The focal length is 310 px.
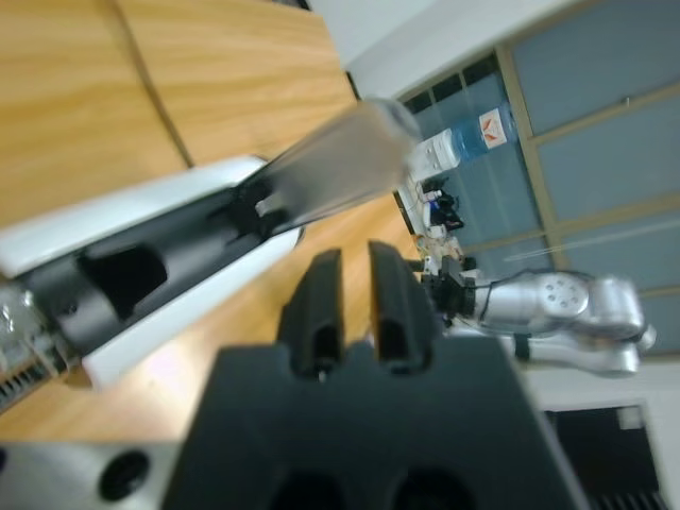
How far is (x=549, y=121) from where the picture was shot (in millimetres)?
1841

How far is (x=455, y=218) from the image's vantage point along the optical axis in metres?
2.105

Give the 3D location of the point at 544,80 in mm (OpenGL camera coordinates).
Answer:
(1127, 1116, -1782)

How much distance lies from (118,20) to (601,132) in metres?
2.248

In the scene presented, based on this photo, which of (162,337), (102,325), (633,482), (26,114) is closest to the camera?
(102,325)

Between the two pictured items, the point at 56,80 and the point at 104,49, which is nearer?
the point at 56,80

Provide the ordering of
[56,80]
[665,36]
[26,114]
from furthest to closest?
[665,36]
[56,80]
[26,114]

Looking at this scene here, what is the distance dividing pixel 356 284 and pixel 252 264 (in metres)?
0.489

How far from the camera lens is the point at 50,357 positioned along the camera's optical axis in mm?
170

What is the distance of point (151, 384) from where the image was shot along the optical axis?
36.3 cm

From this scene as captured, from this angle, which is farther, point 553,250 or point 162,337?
point 553,250

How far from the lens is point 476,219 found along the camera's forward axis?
7.218 ft

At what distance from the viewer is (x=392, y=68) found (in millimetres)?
1841

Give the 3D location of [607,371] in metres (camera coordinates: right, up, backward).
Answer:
(0.403, -0.149, -0.484)

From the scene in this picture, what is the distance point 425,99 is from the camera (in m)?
2.145

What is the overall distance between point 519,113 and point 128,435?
2.312 meters

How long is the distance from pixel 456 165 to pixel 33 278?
7.071 ft

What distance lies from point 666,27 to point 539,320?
215.7 centimetres

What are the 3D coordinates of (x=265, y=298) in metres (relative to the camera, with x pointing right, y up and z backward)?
(-0.134, -0.036, -0.512)

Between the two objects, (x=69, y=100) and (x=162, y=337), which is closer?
(x=162, y=337)

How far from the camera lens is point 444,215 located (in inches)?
83.00

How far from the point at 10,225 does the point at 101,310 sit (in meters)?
0.238

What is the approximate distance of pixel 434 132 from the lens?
2200mm
